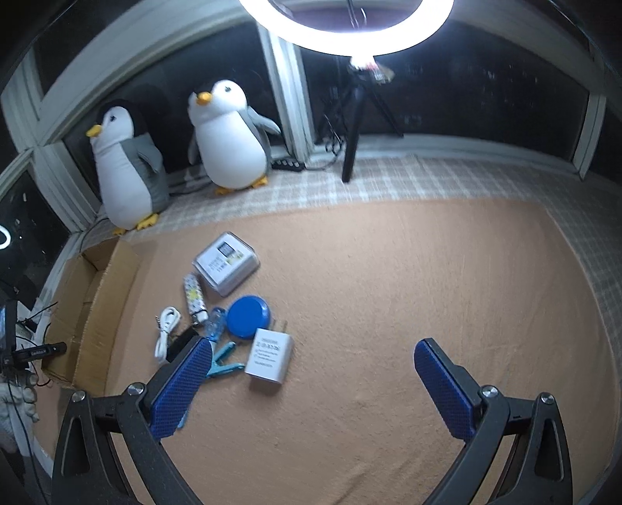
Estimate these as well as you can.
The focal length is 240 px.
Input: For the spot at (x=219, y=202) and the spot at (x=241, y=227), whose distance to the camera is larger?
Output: The spot at (x=219, y=202).
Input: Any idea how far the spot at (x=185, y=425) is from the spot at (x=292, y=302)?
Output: 7.5 inches.
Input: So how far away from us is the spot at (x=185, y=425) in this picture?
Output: 7.6 inches.
